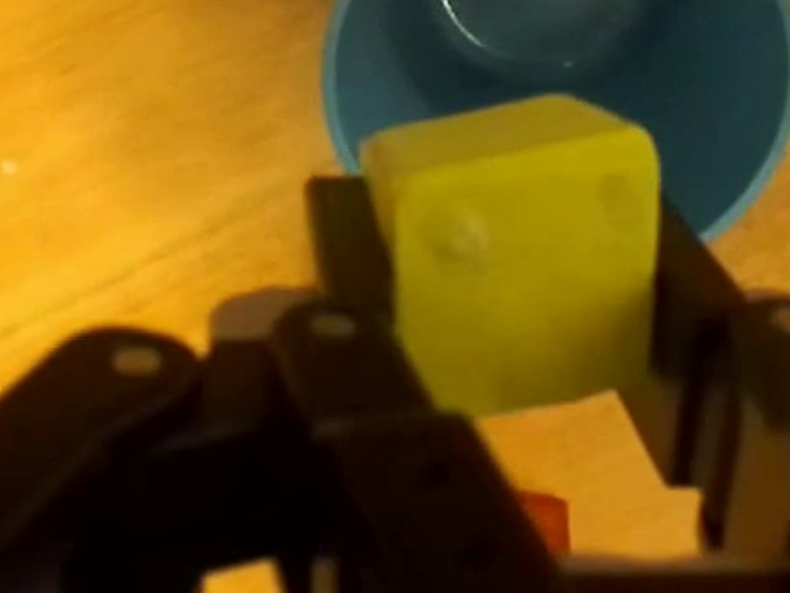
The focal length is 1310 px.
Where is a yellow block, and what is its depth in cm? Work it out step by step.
Location: (520, 285)
Edges: (500, 107), (556, 404)
Apparent size = sqrt((556 - 500)^2 + (404 - 107)^2) = 302 px
True size ≈ 3.4 cm
Depth = focal length * true size / apparent size = 1310 * 3.4 / 302 = 14.7 cm
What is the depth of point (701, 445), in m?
0.139
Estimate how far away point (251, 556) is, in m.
0.124
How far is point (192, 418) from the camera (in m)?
0.119
